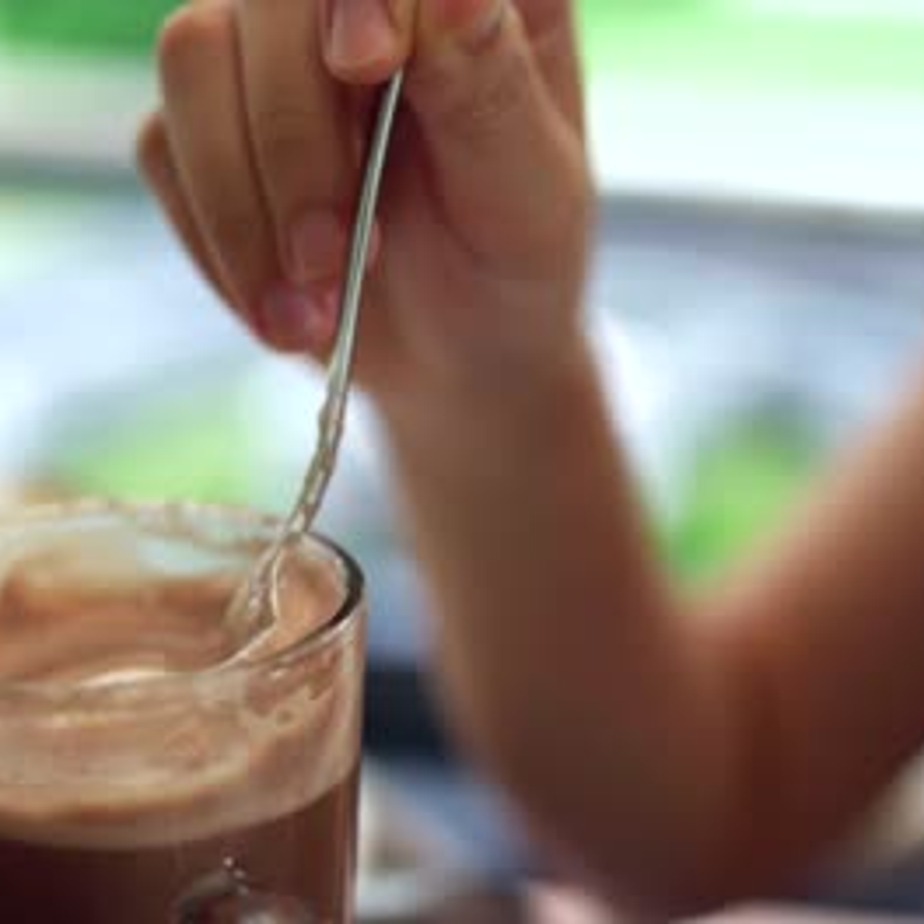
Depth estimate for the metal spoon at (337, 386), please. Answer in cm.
56.4 centimeters
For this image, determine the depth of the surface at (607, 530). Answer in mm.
781 millimeters
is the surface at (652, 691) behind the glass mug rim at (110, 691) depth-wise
Yes
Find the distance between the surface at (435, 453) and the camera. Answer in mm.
731 millimeters
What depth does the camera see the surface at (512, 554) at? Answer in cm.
76.7 centimeters
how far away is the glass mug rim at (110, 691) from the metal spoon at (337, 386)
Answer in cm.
7.9 centimeters
